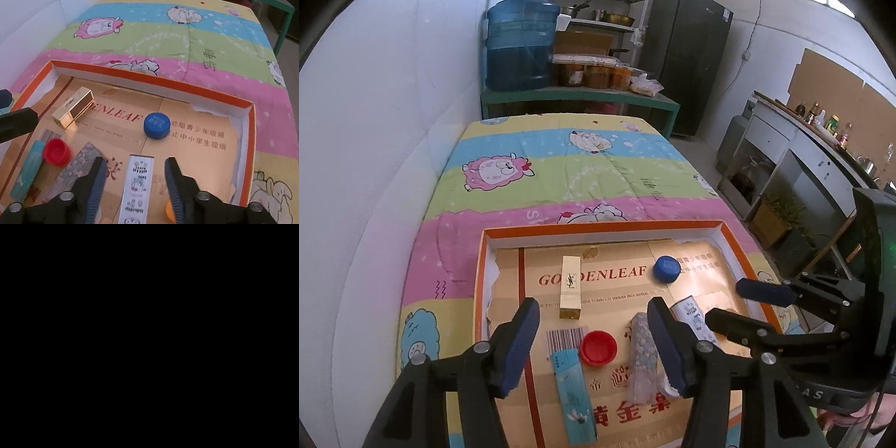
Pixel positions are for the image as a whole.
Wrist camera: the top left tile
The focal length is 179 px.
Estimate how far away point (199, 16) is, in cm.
36.5
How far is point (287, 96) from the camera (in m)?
0.216
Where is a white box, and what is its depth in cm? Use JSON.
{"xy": [136, 195], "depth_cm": 15.2}
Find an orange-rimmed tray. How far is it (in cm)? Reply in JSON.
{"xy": [250, 108], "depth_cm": 17.8}
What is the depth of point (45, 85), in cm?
25.8
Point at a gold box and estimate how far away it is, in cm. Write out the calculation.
Location: (73, 110)
Endpoints: (66, 99), (81, 115)
Apparent span = √((81 - 66)² + (115 - 99)²) = 22 px
Real span ≈ 2.8 cm
Distance from the camera = focal length × real span / apparent span = 179 × 2.8 / 22 = 22.8 cm
